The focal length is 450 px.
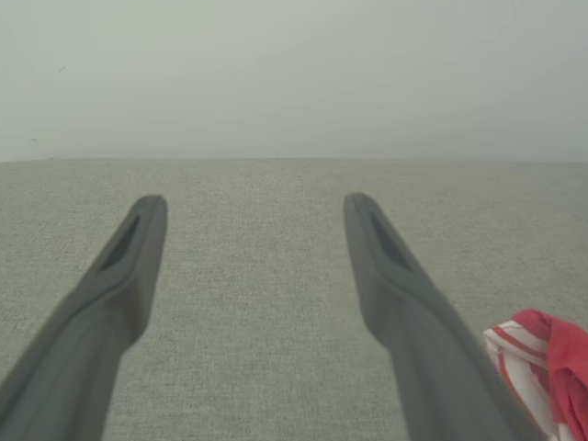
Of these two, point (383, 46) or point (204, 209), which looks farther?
point (383, 46)

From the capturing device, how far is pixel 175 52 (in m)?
0.591

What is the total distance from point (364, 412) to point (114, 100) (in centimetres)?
55.7

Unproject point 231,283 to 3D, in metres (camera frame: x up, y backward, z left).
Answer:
(-0.041, -0.303, 0.041)

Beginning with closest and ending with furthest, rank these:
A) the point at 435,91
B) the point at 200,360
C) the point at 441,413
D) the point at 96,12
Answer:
the point at 441,413
the point at 200,360
the point at 96,12
the point at 435,91

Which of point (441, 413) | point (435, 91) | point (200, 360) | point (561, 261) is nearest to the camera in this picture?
point (441, 413)

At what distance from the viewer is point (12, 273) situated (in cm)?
30.4

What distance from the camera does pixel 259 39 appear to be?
587 mm

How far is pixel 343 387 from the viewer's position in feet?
0.804

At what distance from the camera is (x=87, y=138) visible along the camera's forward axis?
65.5cm

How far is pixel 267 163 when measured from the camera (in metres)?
0.476

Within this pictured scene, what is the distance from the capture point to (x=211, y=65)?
1.976 feet

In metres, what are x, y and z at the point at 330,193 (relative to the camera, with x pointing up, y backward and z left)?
(0.026, -0.415, -0.033)

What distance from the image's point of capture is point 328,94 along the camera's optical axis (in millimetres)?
631

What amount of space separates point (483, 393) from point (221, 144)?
24.85 inches

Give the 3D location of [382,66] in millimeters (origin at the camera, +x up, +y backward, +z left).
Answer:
(216, -615, -124)

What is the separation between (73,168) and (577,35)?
0.671 metres

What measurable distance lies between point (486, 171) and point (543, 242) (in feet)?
0.457

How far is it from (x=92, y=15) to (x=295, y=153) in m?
0.341

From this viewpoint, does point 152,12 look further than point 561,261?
Yes

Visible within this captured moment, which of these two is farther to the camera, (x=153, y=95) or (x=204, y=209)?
(x=153, y=95)

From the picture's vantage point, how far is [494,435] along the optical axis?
2.34 inches

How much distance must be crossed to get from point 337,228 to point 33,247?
0.231 m
